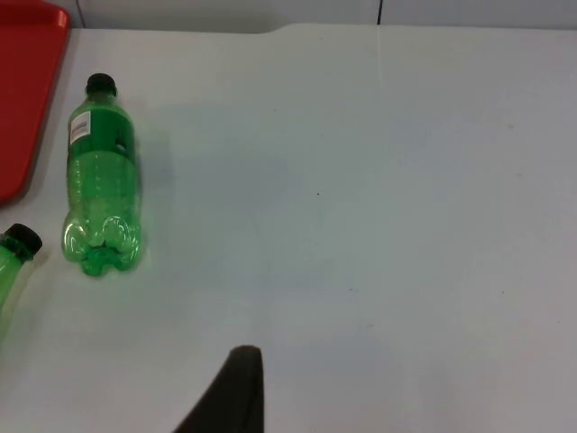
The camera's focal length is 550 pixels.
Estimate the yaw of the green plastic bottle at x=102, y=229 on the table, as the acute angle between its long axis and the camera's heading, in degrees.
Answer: 10 degrees
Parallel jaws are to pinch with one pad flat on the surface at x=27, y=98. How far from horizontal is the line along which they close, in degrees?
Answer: 89 degrees
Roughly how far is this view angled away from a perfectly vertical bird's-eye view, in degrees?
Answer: 41 degrees
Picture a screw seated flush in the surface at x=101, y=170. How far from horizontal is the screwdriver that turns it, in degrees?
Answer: 71 degrees
